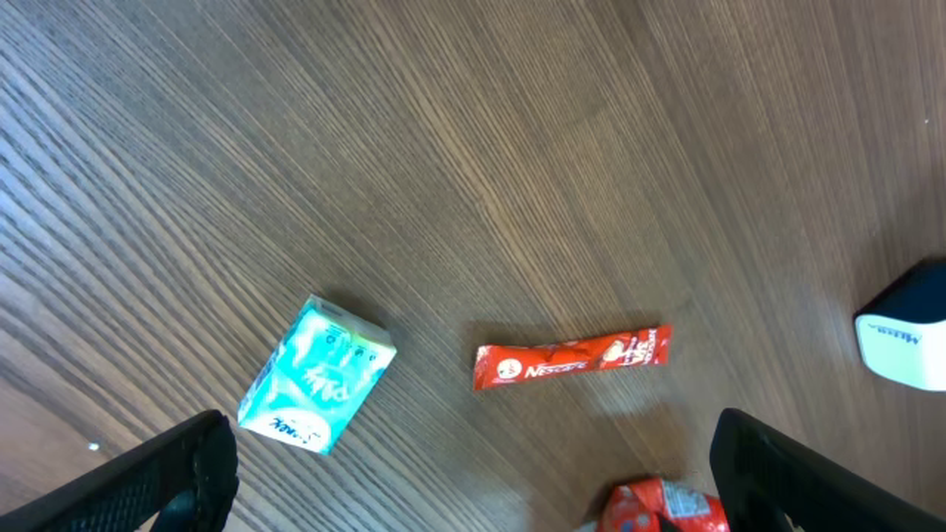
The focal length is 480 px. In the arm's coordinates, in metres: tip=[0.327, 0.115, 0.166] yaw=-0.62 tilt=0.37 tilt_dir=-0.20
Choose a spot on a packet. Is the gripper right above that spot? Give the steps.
Packet: pixel (322, 370)
Going straight down, the gripper lands at: (359, 233)
Gap right in the picture ≈ -0.025 m
Gap up in the picture ≈ -0.063 m
Picture right, in the arm's axes = (cos(yaw), sin(yaw)) = (cos(-0.62), sin(-0.62)) = (0.814, -0.581)
Picture up, in the arm's axes = (-sin(yaw), cos(yaw)) = (0.581, 0.814)
Move = gap right * picture right + gap up * picture up = -0.025 * (0.814, -0.581) + (-0.063) * (0.581, 0.814) = (-0.057, -0.037) m
Target = tip + move = (0.327, 0.115) + (-0.057, -0.037) = (0.270, 0.078) m
Length of the move = sqrt((-0.057)^2 + (-0.037)^2) = 0.068 m
Lined up (within 0.02 m)? 0.068 >= 0.02, so no
